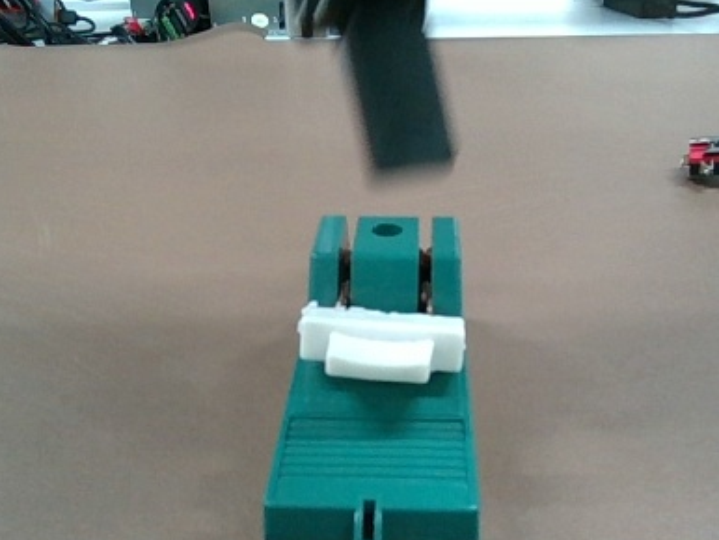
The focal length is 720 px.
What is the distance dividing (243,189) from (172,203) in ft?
0.121

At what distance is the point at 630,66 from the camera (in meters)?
0.597

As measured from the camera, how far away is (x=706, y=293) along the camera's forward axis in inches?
10.47

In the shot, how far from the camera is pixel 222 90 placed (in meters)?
0.554

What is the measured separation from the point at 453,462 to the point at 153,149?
33.6cm

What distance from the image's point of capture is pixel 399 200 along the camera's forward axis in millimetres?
354

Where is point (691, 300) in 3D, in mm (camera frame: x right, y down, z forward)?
(122, 11, 261)

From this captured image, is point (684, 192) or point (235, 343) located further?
point (684, 192)

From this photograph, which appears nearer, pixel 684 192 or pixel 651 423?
pixel 651 423

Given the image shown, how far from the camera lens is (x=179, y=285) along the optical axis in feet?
0.927

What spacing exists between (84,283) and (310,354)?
0.152 metres

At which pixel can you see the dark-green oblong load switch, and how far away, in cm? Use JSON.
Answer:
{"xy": [373, 444], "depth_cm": 15.3}

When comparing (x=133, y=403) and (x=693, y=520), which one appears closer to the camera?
(x=693, y=520)

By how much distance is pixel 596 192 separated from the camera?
0.357 meters

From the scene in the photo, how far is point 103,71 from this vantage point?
620mm

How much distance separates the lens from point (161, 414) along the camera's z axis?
212 mm

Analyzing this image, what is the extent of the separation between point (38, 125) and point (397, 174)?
0.369 metres

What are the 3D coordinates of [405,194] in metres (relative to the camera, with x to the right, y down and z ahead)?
(0.023, -0.037, 0.361)
